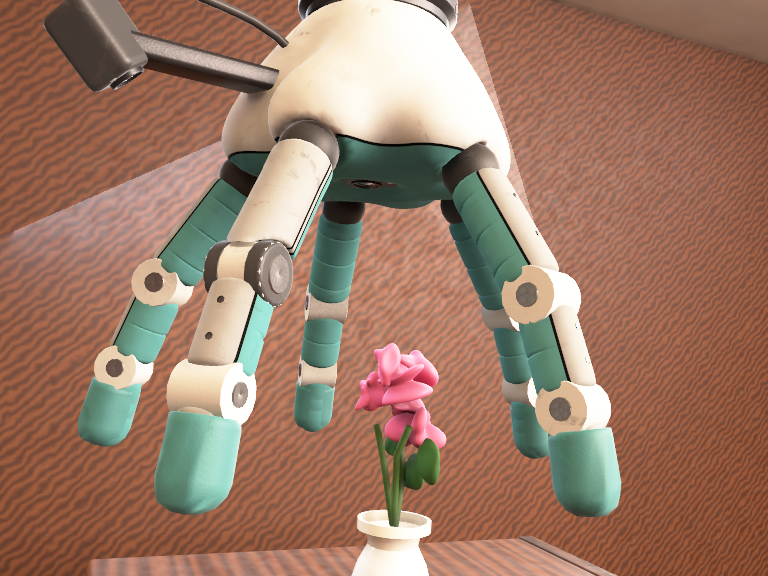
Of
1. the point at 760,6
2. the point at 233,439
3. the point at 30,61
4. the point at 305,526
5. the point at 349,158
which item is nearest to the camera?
the point at 233,439

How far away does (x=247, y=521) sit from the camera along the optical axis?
275.1cm

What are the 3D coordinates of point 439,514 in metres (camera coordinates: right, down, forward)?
(0.235, 0.959, 3.064)

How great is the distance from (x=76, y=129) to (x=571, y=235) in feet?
7.099

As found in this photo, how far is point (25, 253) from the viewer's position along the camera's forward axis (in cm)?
250.1

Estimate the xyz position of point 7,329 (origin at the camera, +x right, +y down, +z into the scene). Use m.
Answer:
(-1.285, 0.142, 2.468)

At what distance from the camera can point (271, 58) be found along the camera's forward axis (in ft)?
0.829

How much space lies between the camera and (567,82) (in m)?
3.431

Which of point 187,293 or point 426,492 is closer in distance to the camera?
point 187,293

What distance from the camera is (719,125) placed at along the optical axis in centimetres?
379.9

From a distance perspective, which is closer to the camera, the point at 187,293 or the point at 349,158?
the point at 349,158

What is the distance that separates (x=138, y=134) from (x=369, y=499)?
1.682m

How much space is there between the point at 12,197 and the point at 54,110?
34.2 centimetres

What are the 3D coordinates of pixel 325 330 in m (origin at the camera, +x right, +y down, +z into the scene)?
(-0.027, 0.019, 0.331)

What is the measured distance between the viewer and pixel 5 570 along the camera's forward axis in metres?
2.431

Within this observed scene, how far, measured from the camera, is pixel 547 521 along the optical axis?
3270mm

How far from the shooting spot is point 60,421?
8.261ft

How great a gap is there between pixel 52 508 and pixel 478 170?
267.4cm

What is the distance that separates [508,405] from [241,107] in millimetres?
3088

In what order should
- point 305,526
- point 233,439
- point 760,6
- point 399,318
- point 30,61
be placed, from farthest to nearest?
1. point 760,6
2. point 399,318
3. point 305,526
4. point 30,61
5. point 233,439

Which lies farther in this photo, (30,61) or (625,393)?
(625,393)

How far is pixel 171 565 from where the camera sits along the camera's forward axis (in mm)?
1676

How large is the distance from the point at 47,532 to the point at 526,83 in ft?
8.809
